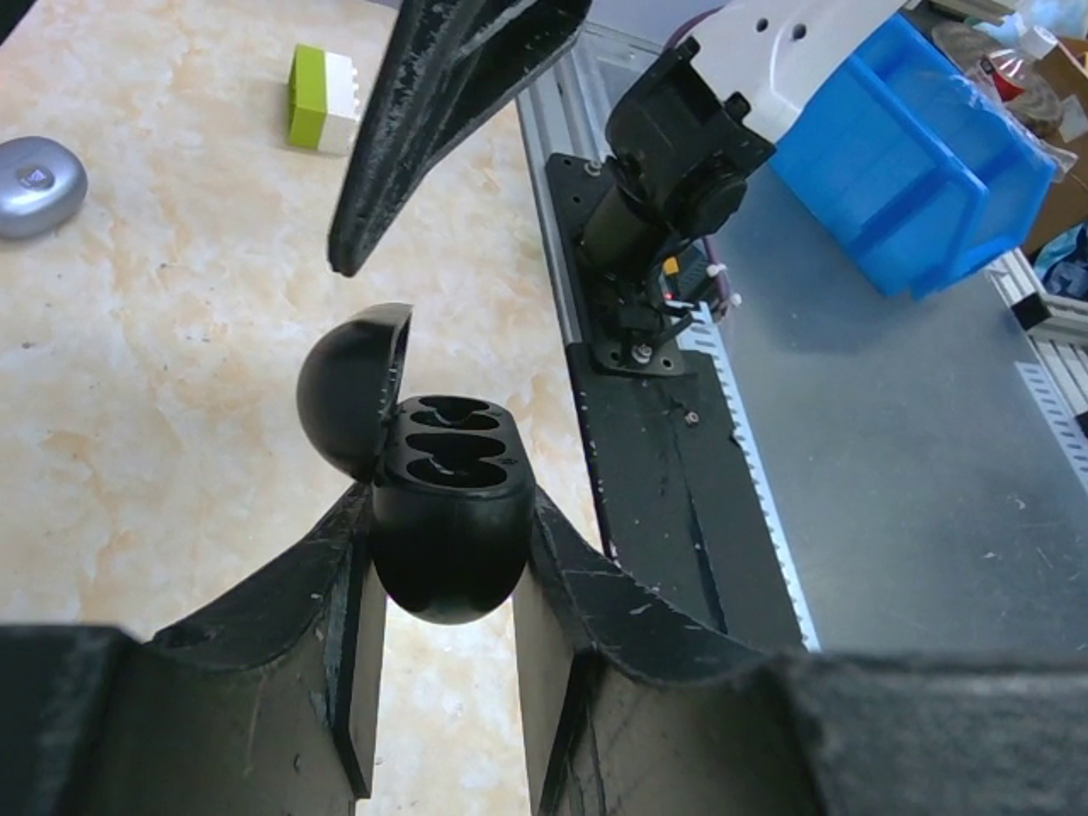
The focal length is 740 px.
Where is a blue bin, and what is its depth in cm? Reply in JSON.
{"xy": [903, 162], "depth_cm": 58.3}
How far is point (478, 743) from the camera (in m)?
0.33
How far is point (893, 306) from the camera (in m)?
0.64
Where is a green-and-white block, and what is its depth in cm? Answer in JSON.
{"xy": [322, 72], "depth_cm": 48.5}
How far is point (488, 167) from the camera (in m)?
0.55
